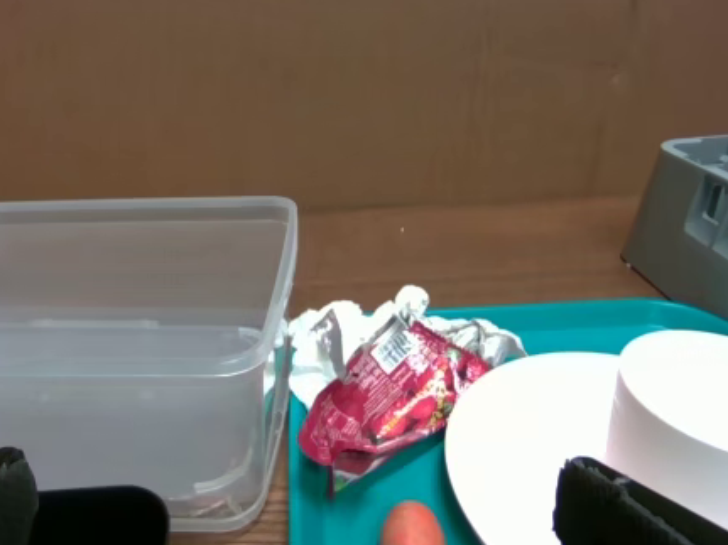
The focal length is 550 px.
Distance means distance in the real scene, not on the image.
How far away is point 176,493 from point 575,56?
0.550 meters

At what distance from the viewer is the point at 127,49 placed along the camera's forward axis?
0.526m

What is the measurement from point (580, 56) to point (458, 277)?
274mm

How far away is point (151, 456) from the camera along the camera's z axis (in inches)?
9.52

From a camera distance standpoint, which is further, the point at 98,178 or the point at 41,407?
the point at 98,178

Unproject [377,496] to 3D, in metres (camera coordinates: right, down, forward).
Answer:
(0.006, 0.117, 0.284)

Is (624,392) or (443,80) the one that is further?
(443,80)

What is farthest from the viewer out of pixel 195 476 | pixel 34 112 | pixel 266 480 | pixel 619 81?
pixel 619 81

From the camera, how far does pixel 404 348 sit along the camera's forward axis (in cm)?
34.9

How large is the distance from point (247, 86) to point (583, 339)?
39.3 cm

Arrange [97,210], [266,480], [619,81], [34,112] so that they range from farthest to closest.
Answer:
[619,81] > [34,112] > [97,210] > [266,480]

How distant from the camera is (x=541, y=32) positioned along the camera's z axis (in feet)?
1.858

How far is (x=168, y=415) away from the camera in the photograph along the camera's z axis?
22.8cm

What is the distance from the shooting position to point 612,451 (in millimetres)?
250

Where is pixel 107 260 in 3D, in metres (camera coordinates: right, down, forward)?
(-0.190, -0.009, 0.387)

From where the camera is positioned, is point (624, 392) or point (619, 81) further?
point (619, 81)

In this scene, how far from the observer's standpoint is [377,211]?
0.623 meters

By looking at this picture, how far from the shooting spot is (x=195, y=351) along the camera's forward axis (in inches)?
15.16

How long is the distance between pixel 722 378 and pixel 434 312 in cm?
19.3

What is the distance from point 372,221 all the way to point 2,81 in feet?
1.352

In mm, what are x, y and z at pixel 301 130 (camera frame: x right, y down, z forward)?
(-68, -151, 585)

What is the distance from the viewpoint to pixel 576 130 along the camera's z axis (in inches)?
24.40

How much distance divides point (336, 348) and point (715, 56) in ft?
1.714
